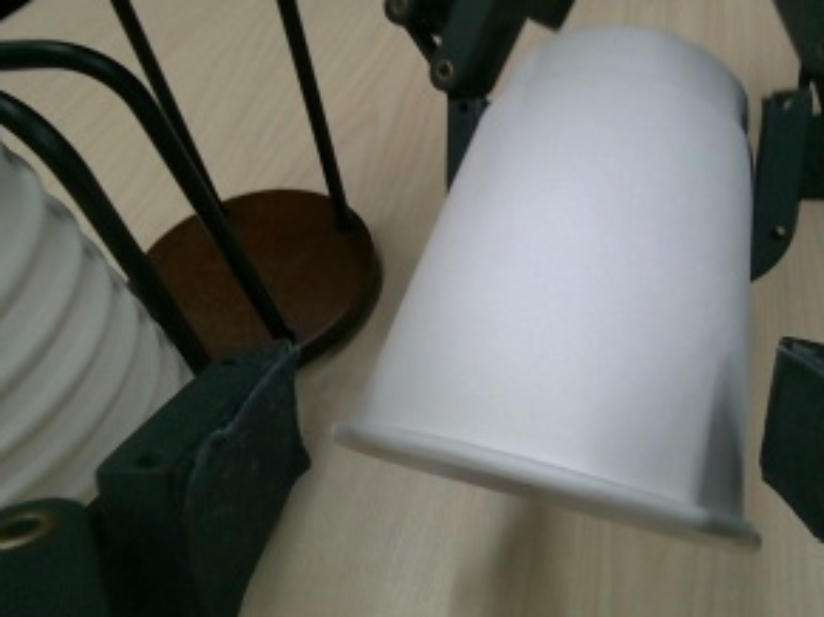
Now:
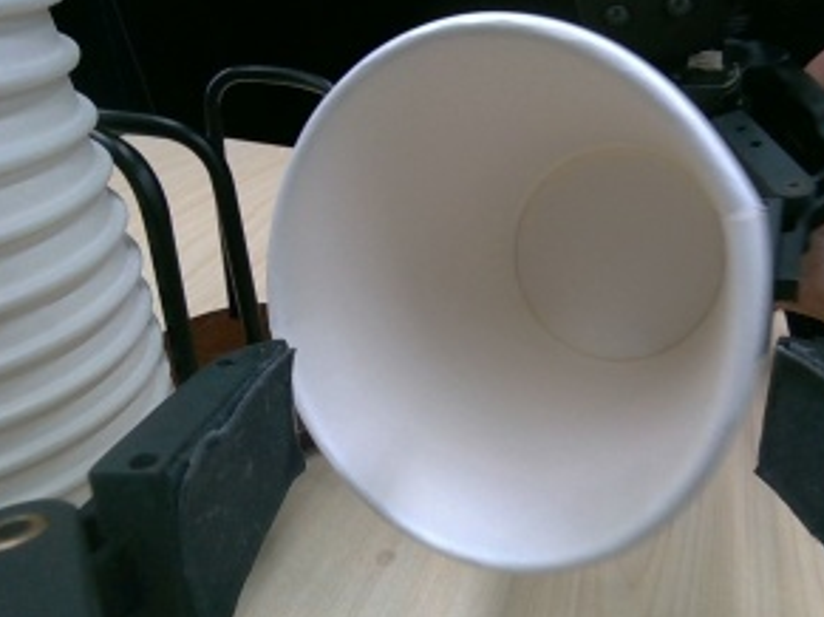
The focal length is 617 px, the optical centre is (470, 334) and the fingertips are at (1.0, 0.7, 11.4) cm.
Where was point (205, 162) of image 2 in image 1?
[116, 90]
